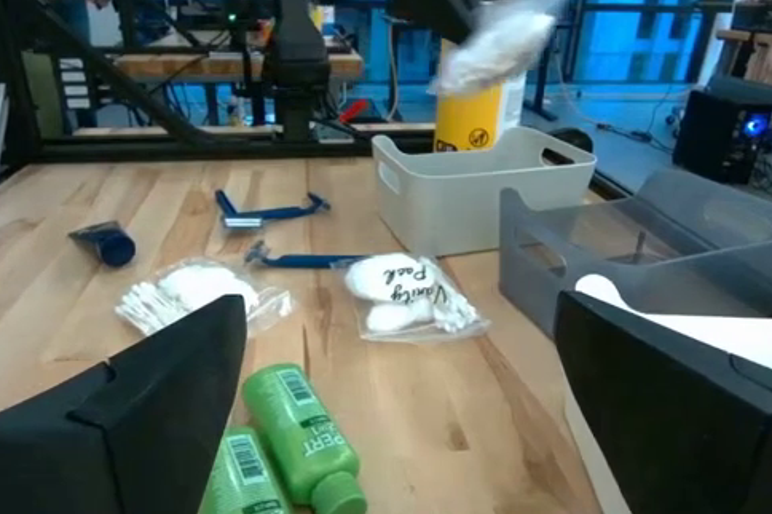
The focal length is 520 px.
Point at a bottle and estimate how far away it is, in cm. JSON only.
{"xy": [313, 454], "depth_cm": 24.7}
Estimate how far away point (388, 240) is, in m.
0.507
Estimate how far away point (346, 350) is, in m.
0.357
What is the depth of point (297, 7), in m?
0.665
